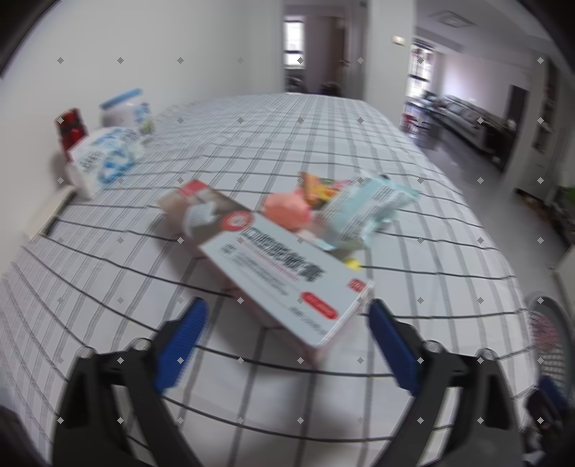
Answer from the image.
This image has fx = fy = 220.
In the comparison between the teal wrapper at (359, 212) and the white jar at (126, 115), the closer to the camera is the teal wrapper.
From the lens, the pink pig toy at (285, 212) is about 0.201 m away.
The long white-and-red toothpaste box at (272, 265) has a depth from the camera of 0.130 m.
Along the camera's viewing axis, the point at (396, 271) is 0.182 m out.
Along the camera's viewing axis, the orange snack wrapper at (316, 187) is 0.241 m out.
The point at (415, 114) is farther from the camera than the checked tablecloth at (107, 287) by 3.537 m.
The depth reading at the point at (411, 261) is 0.189 m.
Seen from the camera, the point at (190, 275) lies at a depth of 0.180 m.
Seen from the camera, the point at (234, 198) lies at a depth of 0.258 m.
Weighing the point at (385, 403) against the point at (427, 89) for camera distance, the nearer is the point at (385, 403).
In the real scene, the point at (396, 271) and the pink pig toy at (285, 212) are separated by 0.116 m, point to point.
